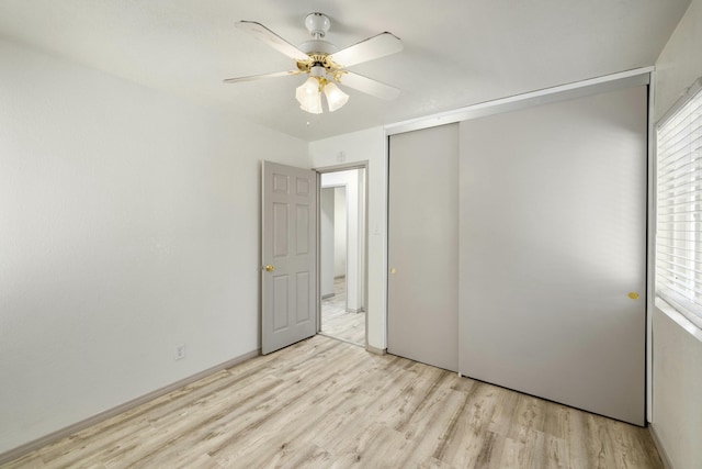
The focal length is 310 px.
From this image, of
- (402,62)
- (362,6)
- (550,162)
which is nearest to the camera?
(362,6)

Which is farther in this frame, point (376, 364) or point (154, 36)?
point (376, 364)

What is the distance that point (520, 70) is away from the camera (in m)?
2.11

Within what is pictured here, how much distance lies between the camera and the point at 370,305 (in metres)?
3.39

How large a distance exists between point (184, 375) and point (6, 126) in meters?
2.11

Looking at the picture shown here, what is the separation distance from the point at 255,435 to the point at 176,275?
141 cm

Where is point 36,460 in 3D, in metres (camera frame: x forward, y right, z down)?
(1.80, -1.84, 1.32)

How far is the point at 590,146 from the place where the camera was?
7.28 feet

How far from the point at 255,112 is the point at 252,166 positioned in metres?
0.54

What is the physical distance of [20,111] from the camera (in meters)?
1.84

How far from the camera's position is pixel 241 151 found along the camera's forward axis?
121 inches

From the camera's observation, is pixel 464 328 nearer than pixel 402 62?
No

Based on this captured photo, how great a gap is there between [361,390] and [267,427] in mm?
817

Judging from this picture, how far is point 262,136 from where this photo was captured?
328 centimetres

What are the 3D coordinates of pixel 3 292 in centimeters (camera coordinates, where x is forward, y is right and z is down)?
(178, -201, 34)

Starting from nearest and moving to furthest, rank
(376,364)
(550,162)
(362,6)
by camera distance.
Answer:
(362,6), (550,162), (376,364)

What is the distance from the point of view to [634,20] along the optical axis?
5.19ft

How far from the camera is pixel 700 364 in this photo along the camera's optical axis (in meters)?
1.36

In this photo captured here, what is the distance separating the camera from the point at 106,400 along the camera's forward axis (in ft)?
7.16

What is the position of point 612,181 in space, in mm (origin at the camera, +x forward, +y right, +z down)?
(2141, 1823, -367)

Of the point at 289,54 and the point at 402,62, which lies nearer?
the point at 289,54

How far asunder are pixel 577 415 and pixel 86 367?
11.4ft

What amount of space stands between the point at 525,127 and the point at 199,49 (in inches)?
95.3
